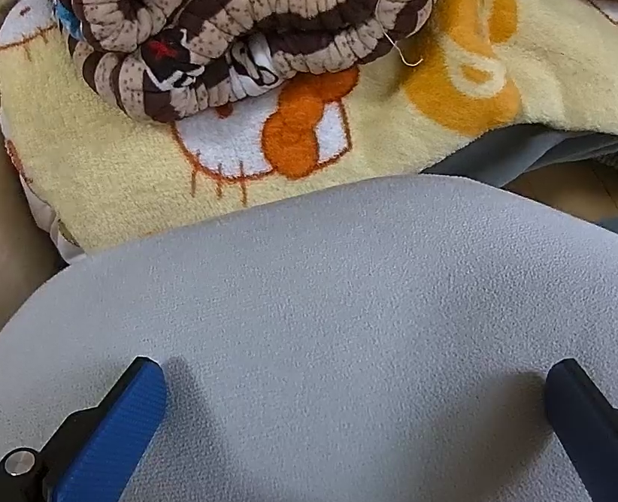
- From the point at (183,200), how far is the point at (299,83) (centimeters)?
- Best guess: 8.3 cm.
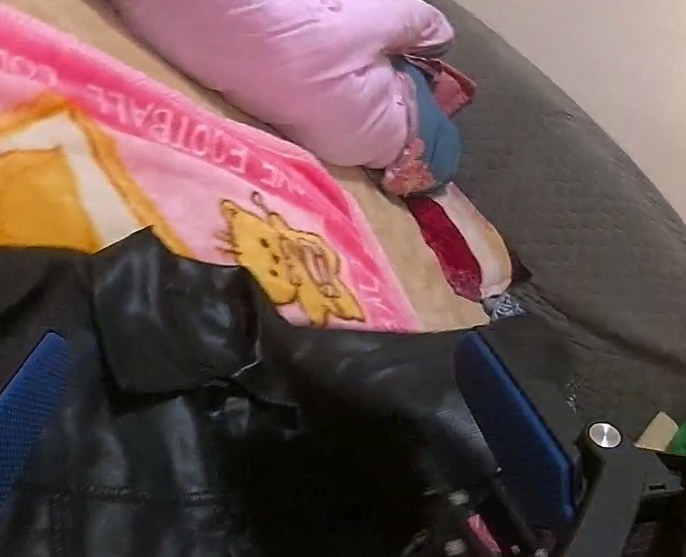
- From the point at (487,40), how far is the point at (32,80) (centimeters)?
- Best guess: 168.8 cm.
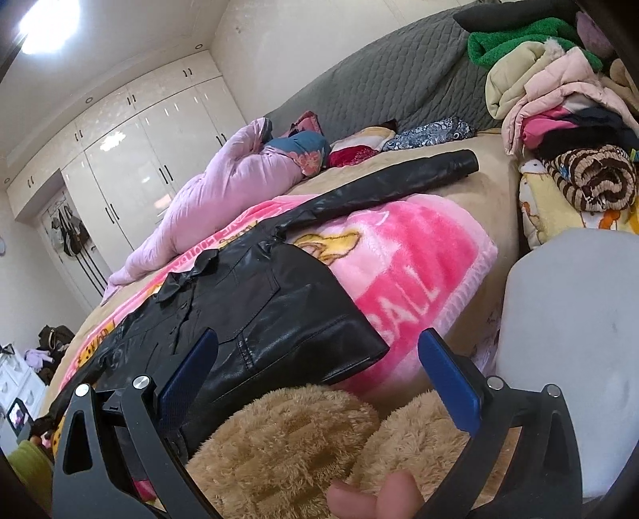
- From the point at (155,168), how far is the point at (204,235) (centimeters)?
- Best guess: 210.5 cm.
